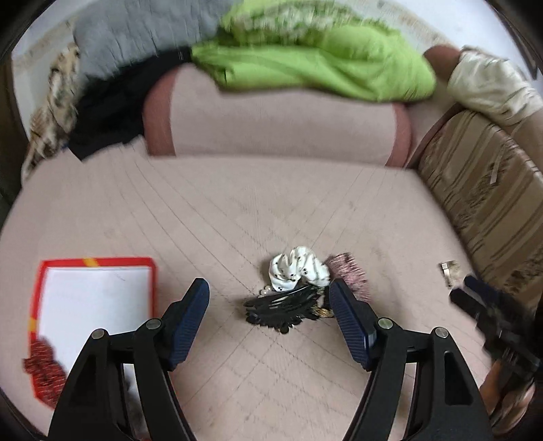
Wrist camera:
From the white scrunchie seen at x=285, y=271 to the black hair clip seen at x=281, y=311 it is 2 inches.
